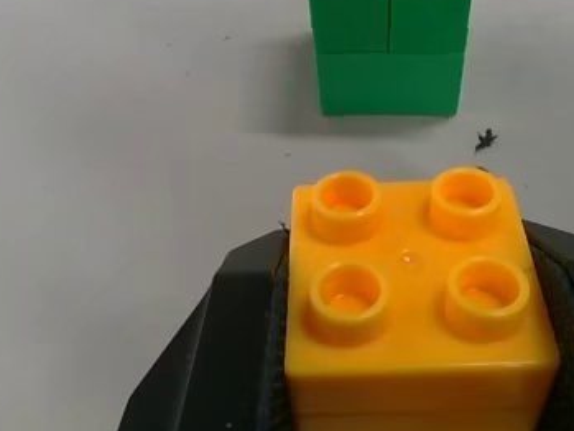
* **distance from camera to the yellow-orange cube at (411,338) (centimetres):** 7.3
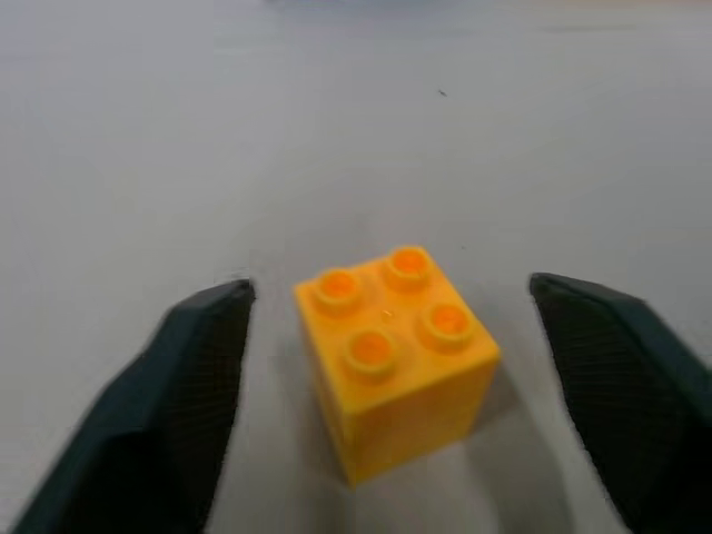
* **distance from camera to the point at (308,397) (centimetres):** 10.7
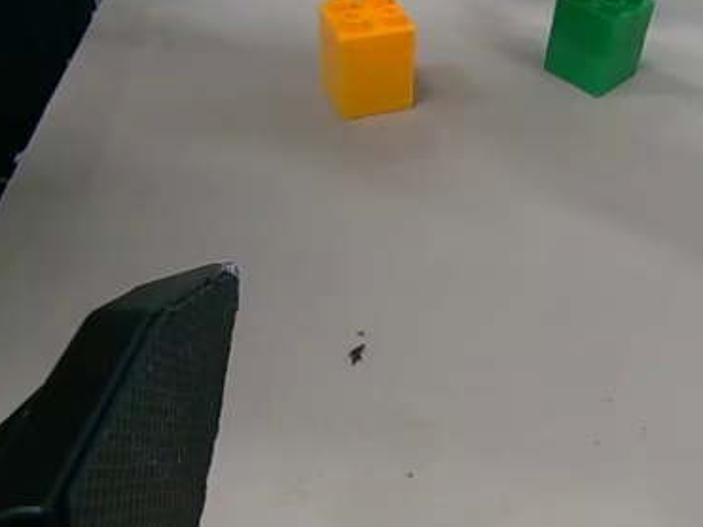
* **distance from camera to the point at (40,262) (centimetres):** 24.7
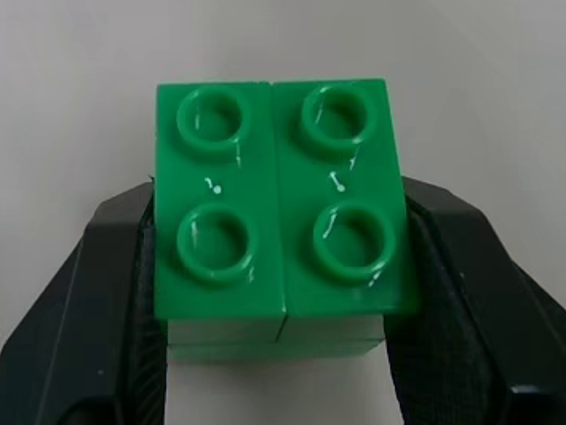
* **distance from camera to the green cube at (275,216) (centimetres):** 8.1
